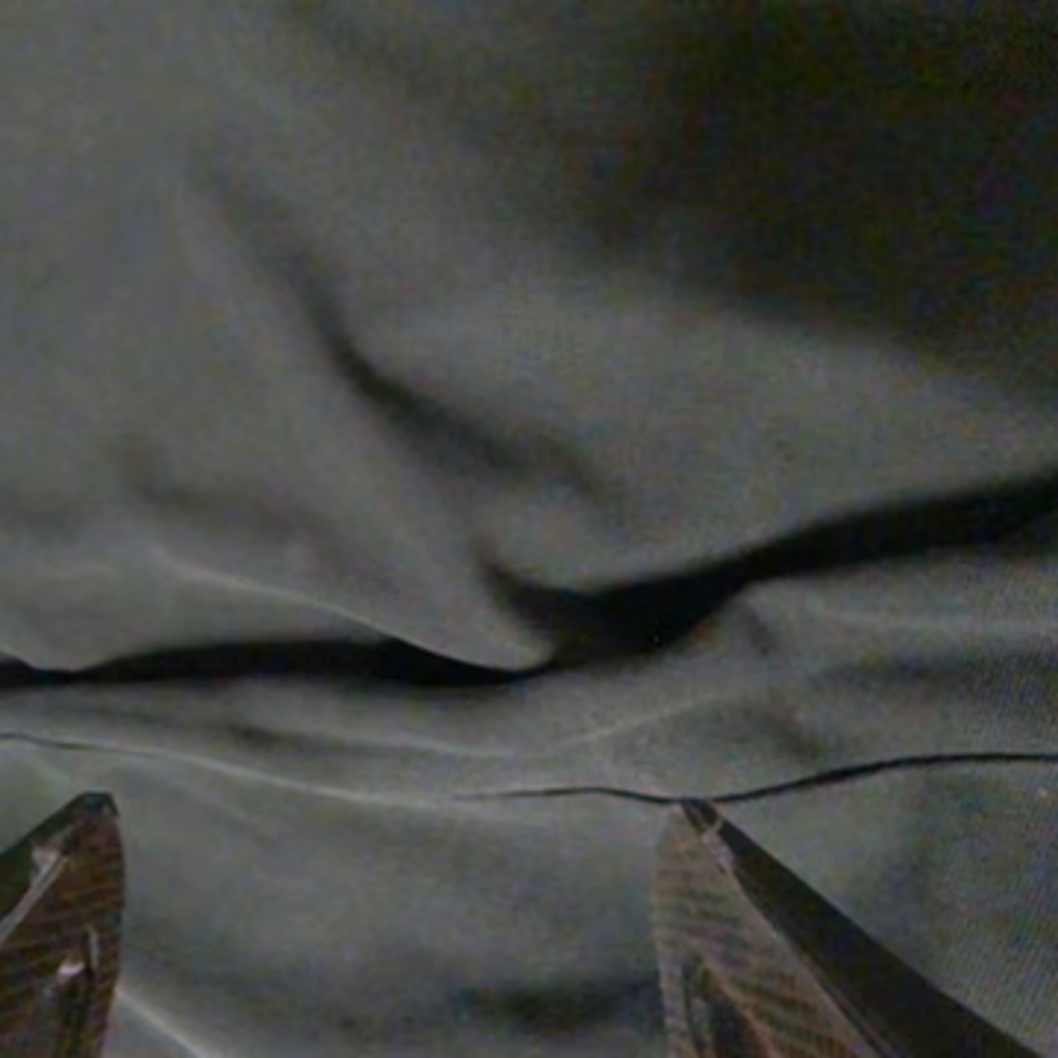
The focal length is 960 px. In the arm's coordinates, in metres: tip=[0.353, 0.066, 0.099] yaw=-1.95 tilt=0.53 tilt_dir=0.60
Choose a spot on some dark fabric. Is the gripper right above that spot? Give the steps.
Dark fabric: at (448, 427)
Spot straight below the gripper: (616, 645)
Gap right in the image: about -0.034 m
Gap up in the image: about 0.040 m
Image right, in the arm's axes = (cos(yaw), sin(yaw)) = (cos(-1.95), sin(-1.95)) = (-0.370, -0.929)
Image up, in the arm's axes = (-sin(yaw), cos(yaw)) = (0.929, -0.370)
Move = gap right * image right + gap up * image up = -0.034 * (-0.370, -0.929) + 0.040 * (0.929, -0.370) = (0.050, 0.017) m
New position = tip + move = (0.353, 0.066) + (0.050, 0.017) = (0.403, 0.083) m
Length of the move = sqrt(0.050^2 + 0.017^2) = 0.053 m
Lined up (within 0.02 m)? 0.053 >= 0.02, so no
